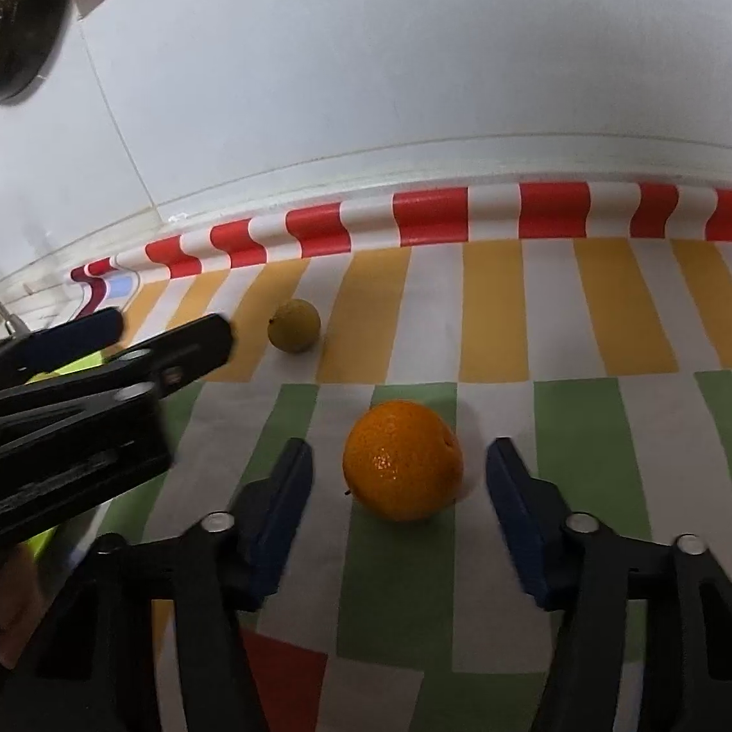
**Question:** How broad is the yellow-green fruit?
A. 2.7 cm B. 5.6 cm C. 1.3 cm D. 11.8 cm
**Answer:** A

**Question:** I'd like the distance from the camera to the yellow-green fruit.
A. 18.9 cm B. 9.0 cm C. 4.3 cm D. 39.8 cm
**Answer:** A

